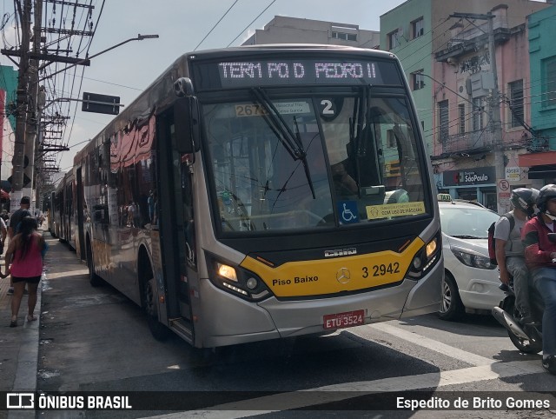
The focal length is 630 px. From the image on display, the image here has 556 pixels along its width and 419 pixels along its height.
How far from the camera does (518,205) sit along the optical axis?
666 centimetres

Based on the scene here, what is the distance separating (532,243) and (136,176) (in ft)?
15.7

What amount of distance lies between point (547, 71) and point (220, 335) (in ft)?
77.8

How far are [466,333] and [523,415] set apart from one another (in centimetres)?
319

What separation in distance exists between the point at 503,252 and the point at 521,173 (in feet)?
69.6

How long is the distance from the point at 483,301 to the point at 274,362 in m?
3.19

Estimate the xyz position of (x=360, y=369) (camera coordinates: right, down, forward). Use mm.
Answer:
(827, 1615, 6348)

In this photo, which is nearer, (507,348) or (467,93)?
(507,348)

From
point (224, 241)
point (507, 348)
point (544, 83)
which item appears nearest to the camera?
point (224, 241)

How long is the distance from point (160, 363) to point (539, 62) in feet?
76.2

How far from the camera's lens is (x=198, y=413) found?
521cm

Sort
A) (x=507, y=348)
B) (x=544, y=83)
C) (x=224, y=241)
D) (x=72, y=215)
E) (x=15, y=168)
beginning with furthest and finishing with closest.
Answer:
(x=544, y=83), (x=72, y=215), (x=15, y=168), (x=507, y=348), (x=224, y=241)

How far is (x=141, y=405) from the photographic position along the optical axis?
5.57 m

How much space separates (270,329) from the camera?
5.61 metres

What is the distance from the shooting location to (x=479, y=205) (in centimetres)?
1062

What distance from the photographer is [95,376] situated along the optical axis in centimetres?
668

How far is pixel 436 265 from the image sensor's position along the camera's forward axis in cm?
642

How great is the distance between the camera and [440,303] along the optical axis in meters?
6.40

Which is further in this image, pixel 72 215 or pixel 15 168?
pixel 72 215

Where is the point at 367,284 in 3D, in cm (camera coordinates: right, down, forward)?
(85, 71, 594)

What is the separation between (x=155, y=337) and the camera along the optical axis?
8227 millimetres

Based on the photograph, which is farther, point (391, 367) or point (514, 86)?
point (514, 86)

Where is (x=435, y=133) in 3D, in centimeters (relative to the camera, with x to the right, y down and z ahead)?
(821, -396, 3281)
